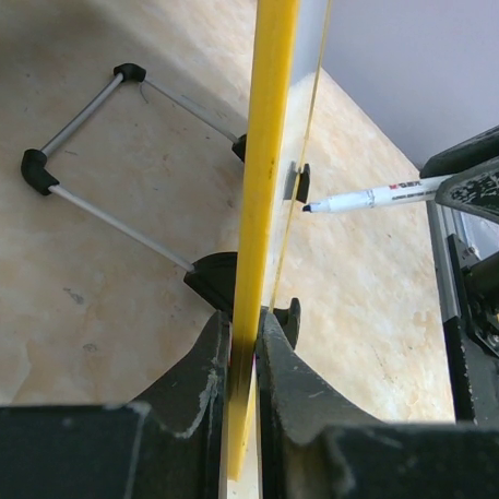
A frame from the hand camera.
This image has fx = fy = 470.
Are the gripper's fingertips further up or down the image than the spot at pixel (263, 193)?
down
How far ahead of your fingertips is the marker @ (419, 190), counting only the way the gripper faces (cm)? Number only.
8.5
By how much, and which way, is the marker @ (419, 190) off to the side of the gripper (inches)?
right: 3.2
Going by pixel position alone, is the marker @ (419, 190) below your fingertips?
no
